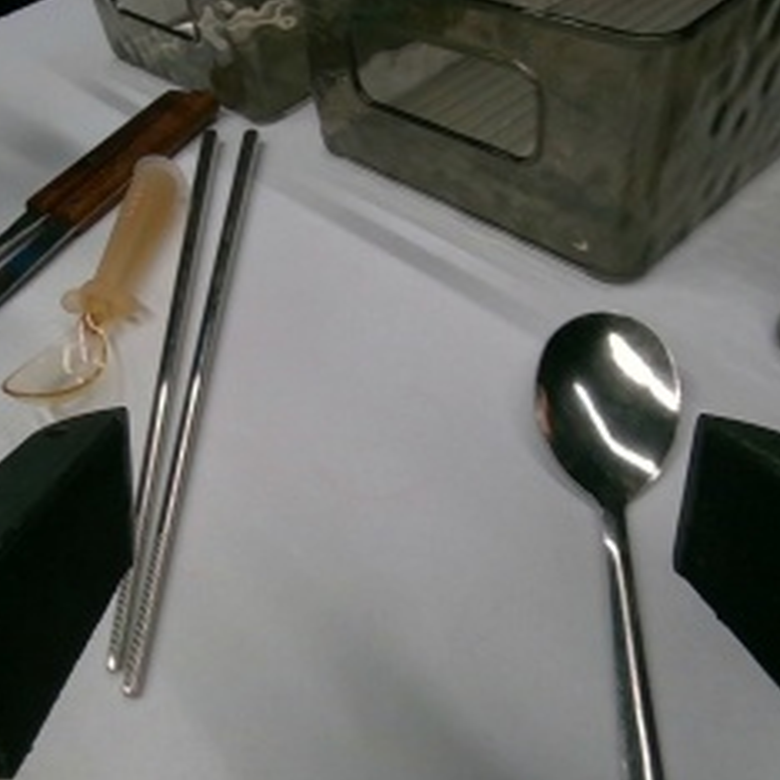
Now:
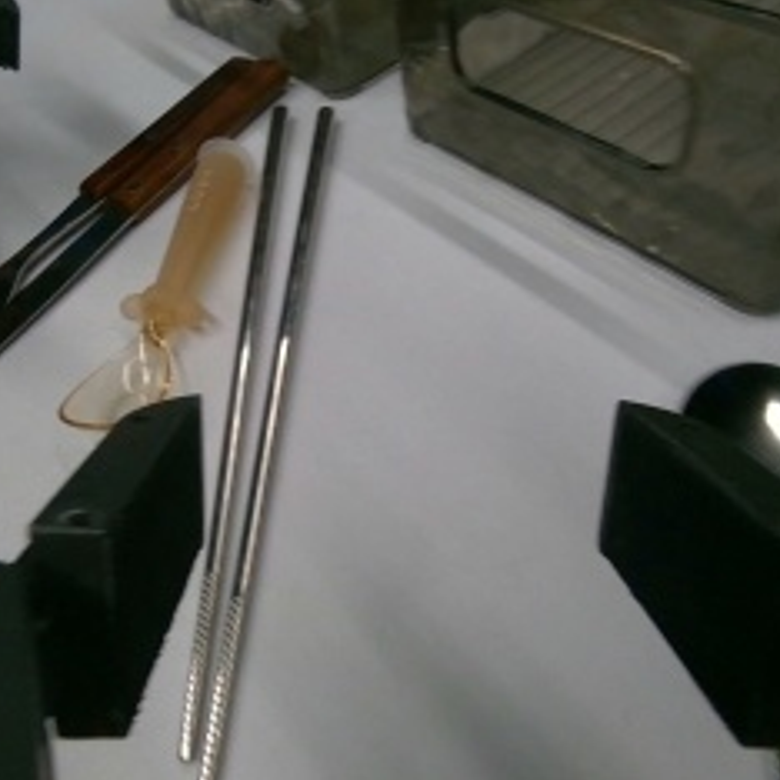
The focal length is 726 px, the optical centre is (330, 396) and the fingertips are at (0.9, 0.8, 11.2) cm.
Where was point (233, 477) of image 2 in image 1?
[160, 437]
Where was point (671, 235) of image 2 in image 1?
[541, 219]
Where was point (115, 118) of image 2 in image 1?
[61, 145]
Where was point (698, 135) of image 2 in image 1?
[547, 129]
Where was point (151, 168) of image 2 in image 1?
[92, 185]
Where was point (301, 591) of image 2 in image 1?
[219, 517]
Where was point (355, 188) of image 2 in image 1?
[276, 197]
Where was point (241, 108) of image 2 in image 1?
[175, 133]
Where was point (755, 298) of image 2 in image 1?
[611, 268]
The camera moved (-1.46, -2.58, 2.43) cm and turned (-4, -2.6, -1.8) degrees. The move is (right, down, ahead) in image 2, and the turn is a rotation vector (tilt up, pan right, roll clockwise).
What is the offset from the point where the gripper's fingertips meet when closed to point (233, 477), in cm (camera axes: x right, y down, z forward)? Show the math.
Match in image 1: (160, 437)
Lens distortion: small
Corrected for the turn = (160, 437) rotated by (4, 2.6, 1.8) degrees = (194, 381)
Shift in y = 381 − 477 = -96 px
Pixels from centre = 381 − 396 = -15 px
Depth = (focal length × move down − pixels from centre × move ahead) / shift = (726 × (-2.58) − (-15) × 2.43) / (-96) = (-1873.08 − (-36.45)) / (-96) = -1836.63 / (-96) = 19.1 cm
Right of the camera = (x − centre x) × depth / focal length = (233 − 330) × 19.1 / 726 = -2.6 cm
Down from the camera = (y − centre y) × depth / focal length = (477 − 396) × 19.1 / 726 = 2.1 cm
From the fingertips = (right, down, depth) − fingertips = (-2.6, 2.1, 19.1) − (0.9, 0.8, 11.2) = (-3.5, 1.3, 7.9) cm
Between the fingers? no
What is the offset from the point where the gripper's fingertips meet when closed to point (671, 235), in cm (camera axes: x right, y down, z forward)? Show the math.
Match in image 1: (541, 219)
Lens distortion: small
Corrected for the turn = (541, 219) rotated by (4, 2.6, 1.8) degrees = (588, 169)
Shift in x = 588 − 671 = -83 px
Pixels from centre = 588 − 330 = 258 px
Depth = (focal length × move right − pixels from centre × move ahead) / shift = (726 × (-1.46) − 258 × 2.43) / (-83) = (-1059.96 − 626.94) / (-83) = -1686.9 / (-83) = 20.3 cm
Right of the camera = (x − centre x) × depth / focal length = (671 − 330) × 20.3 / 726 = 9.5 cm
Down from the camera = (y − centre y) × depth / focal length = (235 − 396) × 20.3 / 726 = -4.5 cm
From the fingertips = (right, down, depth) − fingertips = (9.5, -4.5, 20.3) − (0.9, 0.8, 11.2) = (8.6, -5.3, 9.1) cm
Between the fingers? no
